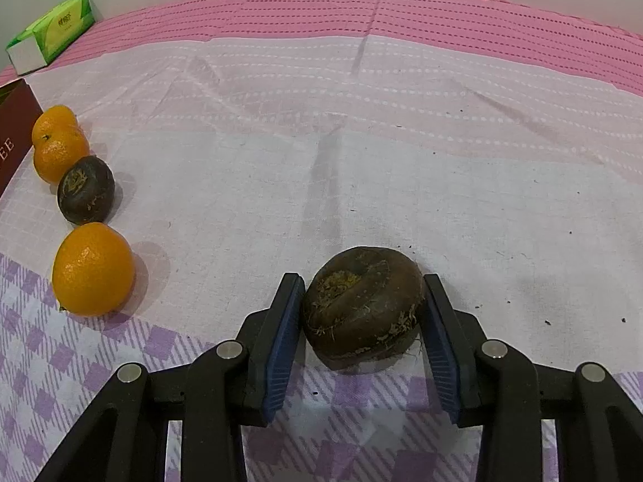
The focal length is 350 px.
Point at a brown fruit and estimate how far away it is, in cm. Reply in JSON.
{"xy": [365, 310], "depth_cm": 9.1}
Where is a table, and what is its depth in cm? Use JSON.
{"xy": [474, 182], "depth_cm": 15.6}
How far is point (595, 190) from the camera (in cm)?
15.3
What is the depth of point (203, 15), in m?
0.311
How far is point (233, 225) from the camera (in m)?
0.141
